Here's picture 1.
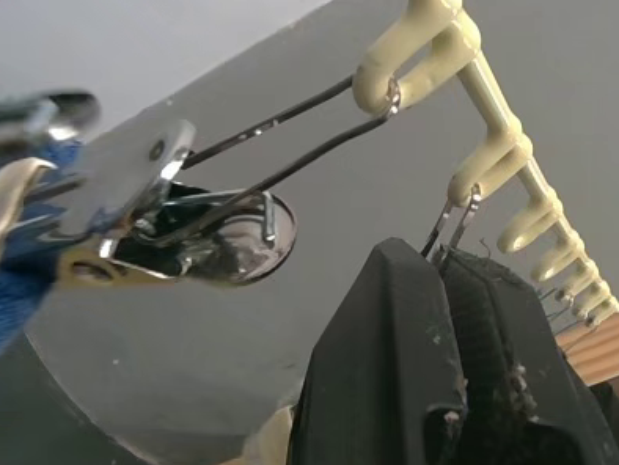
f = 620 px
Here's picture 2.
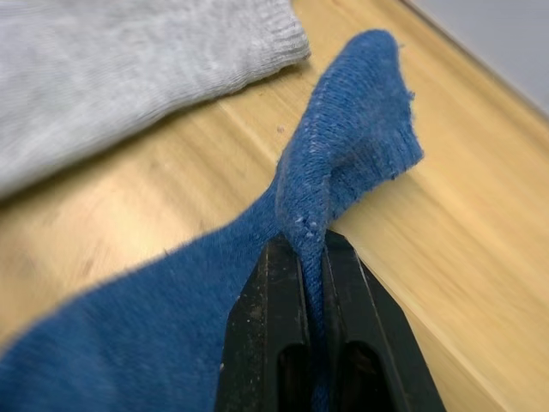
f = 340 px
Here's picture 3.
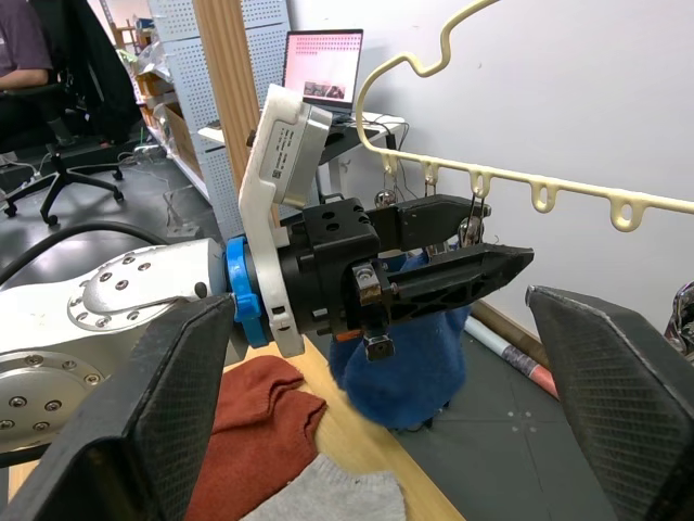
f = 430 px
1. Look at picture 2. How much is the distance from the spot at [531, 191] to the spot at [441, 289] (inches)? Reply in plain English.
I'd say 3.1 inches.
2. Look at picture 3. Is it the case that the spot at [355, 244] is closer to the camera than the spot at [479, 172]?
Yes
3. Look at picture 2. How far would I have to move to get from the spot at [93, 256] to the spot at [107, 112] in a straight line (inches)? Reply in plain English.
Roughly 2.3 inches.
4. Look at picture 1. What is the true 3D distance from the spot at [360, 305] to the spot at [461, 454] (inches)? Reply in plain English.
Approximately 0.8 inches.
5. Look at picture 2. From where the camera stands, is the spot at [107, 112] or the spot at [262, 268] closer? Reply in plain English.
The spot at [262, 268], it seems.
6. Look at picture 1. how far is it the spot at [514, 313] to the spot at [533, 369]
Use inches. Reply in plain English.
Estimated: 0.3 inches.
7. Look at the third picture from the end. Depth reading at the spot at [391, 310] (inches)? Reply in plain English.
I'd estimate 2.8 inches.
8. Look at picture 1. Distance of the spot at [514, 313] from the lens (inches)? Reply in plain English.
Depth: 2.9 inches.
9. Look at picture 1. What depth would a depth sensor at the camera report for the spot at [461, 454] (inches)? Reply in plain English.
The spot at [461, 454] sits about 2.5 inches away.
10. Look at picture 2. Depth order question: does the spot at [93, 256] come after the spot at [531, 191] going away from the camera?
No
